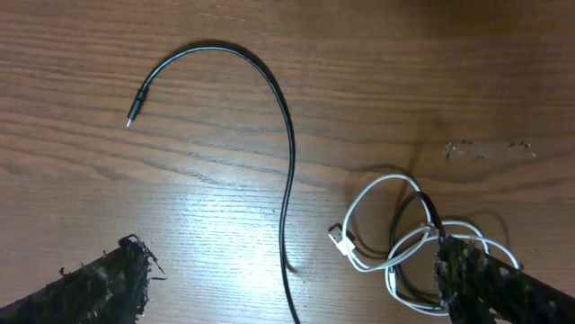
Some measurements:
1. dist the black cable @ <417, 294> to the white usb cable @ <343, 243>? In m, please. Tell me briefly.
About 0.101m apart.
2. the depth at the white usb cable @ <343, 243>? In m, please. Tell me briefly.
Maybe 0.273m.
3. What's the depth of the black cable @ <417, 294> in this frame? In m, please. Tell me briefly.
Estimated at 0.294m.
